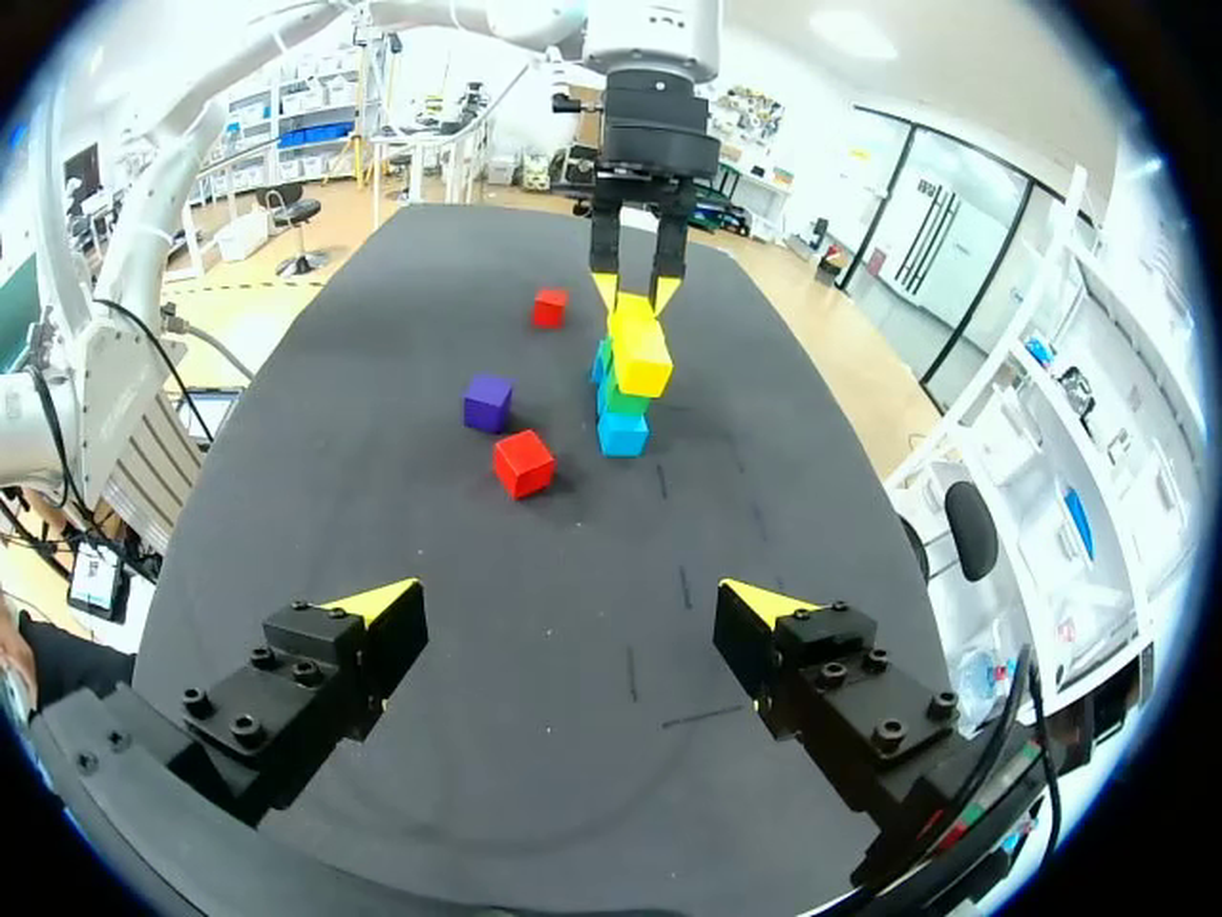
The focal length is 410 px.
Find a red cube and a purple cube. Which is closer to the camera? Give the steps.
Red cube: pixel (524, 463), depth: about 26.1 cm
Purple cube: pixel (485, 405), depth: about 28.9 cm
Comparison: 26.1 < 28.9
Answer: red cube
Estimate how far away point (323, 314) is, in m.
0.369
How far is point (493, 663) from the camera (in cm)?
20.0
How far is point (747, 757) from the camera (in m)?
0.180
